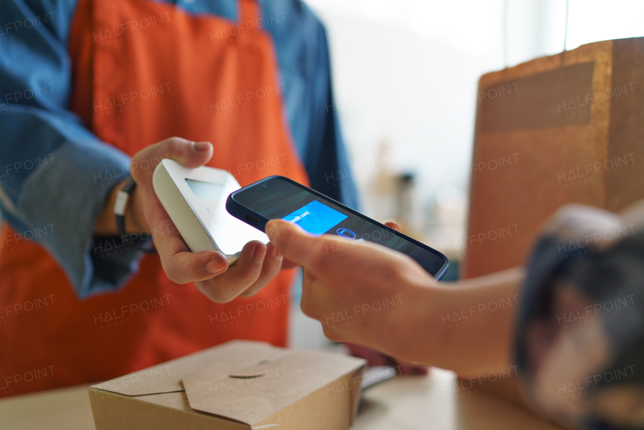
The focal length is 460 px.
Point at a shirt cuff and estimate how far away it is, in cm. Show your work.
Pixel: (78, 214)
Opposite edges: (66, 142), (94, 294)
Apparent size = sqrt((94 - 66)^2 + (294 - 142)^2) = 155 px
Actual size ≈ 12.1 cm
Depth = focal length * actual size / apparent size = 460 * 12.1 / 155 = 35.9 cm
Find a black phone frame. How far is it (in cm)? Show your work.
Pixel: (262, 221)
Opposite edges: (228, 196), (448, 260)
Apparent size = sqrt((448 - 228)^2 + (260 - 196)^2) = 229 px
Actual size ≈ 12.8 cm
Depth = focal length * actual size / apparent size = 460 * 12.8 / 229 = 25.7 cm
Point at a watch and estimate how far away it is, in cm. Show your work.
Pixel: (121, 213)
Opposite edges: (126, 179), (137, 248)
Apparent size = sqrt((137 - 126)^2 + (248 - 179)^2) = 70 px
Actual size ≈ 5.2 cm
Depth = focal length * actual size / apparent size = 460 * 5.2 / 70 = 34.2 cm
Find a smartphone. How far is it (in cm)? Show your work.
Pixel: (322, 218)
Opposite edges: (234, 191), (448, 261)
Apparent size = sqrt((448 - 234)^2 + (261 - 191)^2) = 225 px
Actual size ≈ 13.0 cm
Depth = focal length * actual size / apparent size = 460 * 13.0 / 225 = 26.6 cm
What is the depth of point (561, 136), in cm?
29.7
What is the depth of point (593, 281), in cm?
13.9
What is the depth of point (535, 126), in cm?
31.6
